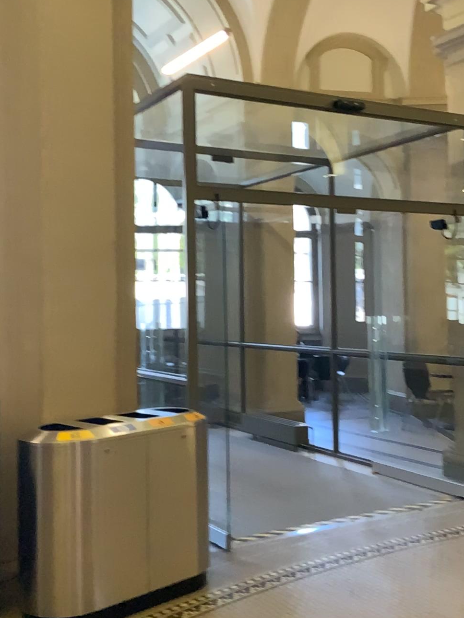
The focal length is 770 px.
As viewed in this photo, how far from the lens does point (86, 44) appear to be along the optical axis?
15.7 feet

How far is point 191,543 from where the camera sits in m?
4.63

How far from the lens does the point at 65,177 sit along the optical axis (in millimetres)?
4679

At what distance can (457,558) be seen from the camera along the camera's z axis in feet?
16.4

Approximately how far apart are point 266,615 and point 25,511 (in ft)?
4.93

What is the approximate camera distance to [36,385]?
454cm

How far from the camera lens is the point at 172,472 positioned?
4.46m

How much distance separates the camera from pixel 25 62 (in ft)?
14.8

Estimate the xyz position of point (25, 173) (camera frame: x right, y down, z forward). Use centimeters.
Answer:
(-121, -80, 449)

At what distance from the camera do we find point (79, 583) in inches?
159

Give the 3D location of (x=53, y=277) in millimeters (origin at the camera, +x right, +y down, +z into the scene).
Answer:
(-1072, -190, 4642)

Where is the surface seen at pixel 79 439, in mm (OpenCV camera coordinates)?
(-793, 678, 4039)

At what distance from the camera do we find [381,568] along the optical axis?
4.79 meters
